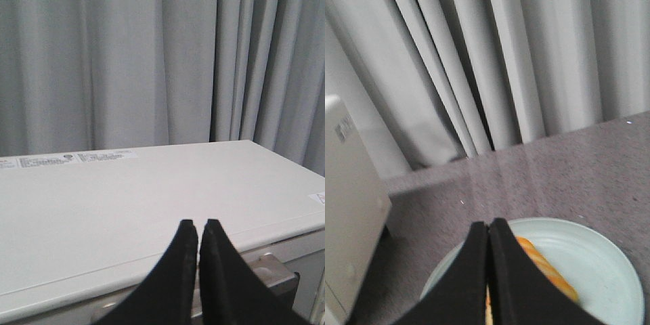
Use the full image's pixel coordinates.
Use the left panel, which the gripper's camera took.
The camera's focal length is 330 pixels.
left or right of the jaws: the oven at x=120, y=204
Answer in a sentence. To bring the tool in line with the oven at x=120, y=204, nudge it left.
Is the oven at x=120, y=204 still farther away than 2.7 inches along the line the tool tip is pointing? Yes
